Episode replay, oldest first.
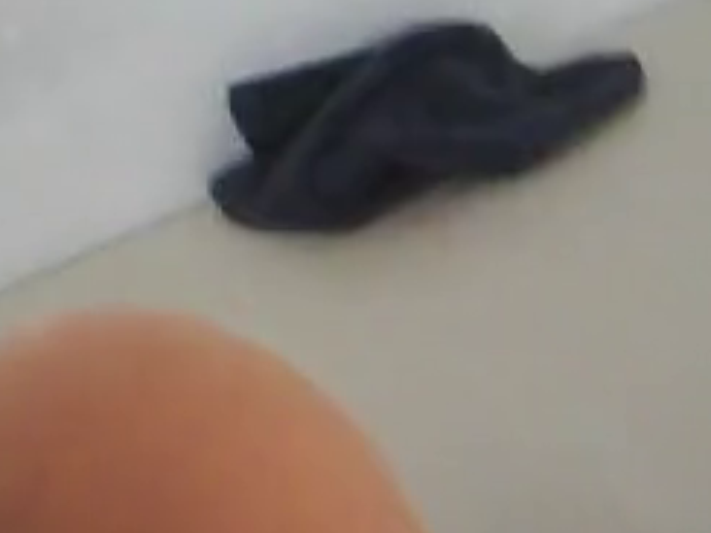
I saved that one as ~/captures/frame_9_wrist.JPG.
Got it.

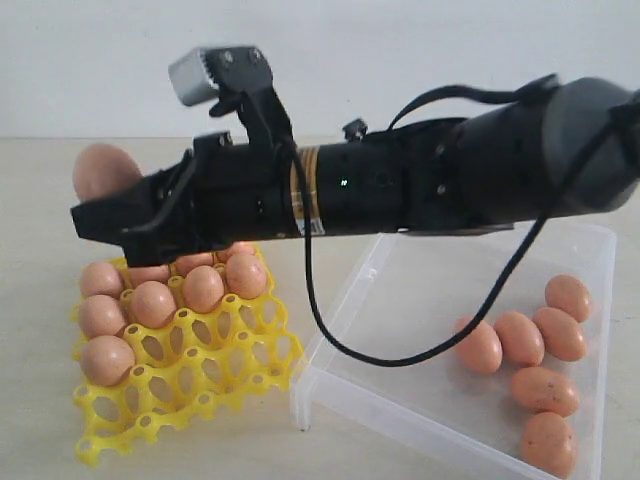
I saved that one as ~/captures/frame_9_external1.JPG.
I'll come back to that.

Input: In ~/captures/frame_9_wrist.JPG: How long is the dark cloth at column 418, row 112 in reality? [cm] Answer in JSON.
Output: {"answer_cm": 21.3}
